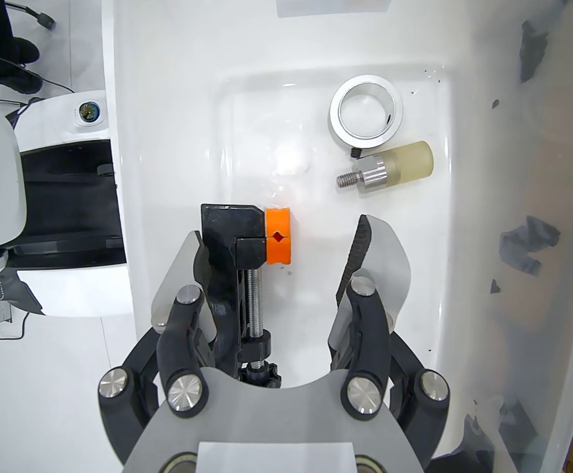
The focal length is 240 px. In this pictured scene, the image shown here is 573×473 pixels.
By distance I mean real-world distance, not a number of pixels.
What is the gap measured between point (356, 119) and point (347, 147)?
0.067 feet

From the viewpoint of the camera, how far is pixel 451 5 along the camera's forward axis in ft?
0.463

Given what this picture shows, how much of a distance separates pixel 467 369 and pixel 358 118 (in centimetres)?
18.1

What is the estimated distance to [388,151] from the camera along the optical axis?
0.157m

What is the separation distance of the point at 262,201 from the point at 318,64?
0.351ft

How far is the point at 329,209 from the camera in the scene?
177 millimetres

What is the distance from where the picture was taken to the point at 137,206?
7.02 inches

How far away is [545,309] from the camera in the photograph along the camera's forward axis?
0.099 metres

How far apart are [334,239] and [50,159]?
26.14 inches

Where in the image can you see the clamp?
(230, 237)

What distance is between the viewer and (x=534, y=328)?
4.09 inches

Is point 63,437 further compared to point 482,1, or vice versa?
point 63,437

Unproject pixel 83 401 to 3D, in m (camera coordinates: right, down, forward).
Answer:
(-0.681, 0.555, 0.774)

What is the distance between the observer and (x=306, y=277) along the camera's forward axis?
0.183 metres

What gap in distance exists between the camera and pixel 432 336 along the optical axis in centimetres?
17.4

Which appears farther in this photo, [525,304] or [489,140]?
[489,140]

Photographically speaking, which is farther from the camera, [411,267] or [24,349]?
[24,349]

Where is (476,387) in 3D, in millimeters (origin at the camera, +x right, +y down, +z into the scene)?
(115, 92, 139)
